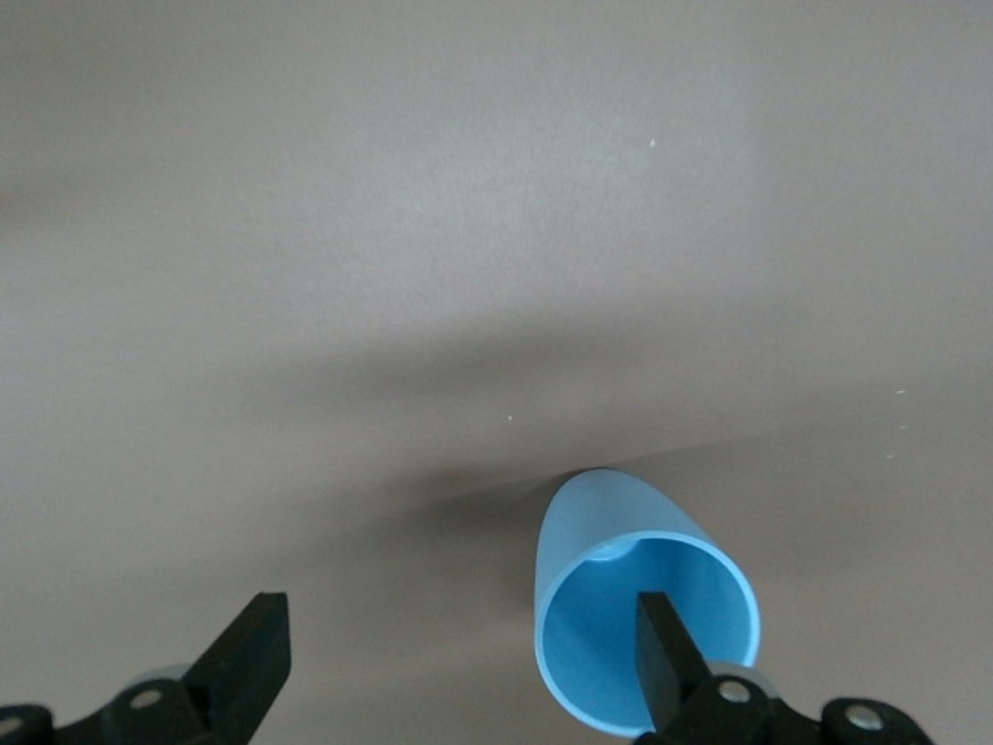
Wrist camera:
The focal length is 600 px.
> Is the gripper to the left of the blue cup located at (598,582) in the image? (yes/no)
Yes.
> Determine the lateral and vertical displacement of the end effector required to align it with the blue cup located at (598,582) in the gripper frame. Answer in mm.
57 millimeters to the right / 48 millimeters down.
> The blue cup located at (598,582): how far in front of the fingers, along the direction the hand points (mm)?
~124 millimeters.
